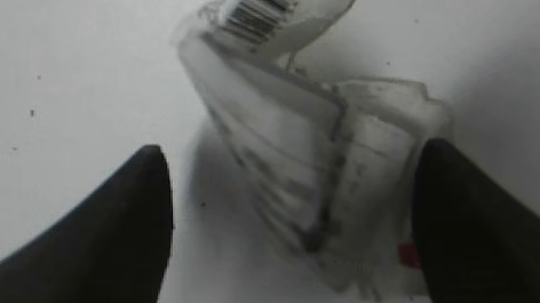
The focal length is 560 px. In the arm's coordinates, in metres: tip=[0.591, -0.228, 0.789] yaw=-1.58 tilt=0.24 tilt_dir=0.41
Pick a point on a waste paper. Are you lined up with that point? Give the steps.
Waste paper: pixel (314, 150)
Going straight down, the gripper lands at: (294, 189)
Gap right in the image ≈ 0.006 m
Gap up in the image ≈ 0.017 m
Image right, in the arm's axes = (cos(yaw), sin(yaw)) = (cos(-1.58), sin(-1.58)) = (-0.009, -1.000)
Image up, in the arm's axes = (-sin(yaw), cos(yaw)) = (1.000, -0.009)
Move = gap right · image right + gap up · image up = 0.006 · (-0.009, -1.000) + 0.017 · (1.000, -0.009) = (0.017, -0.006) m
Goal = tip + move = (0.591, -0.228) + (0.017, -0.006) = (0.608, -0.234) m
Length of the move = √(0.017² + (-0.006)²) = 0.018 m
Lined up (within 0.02 m)? 0.018 < 0.02, so yes
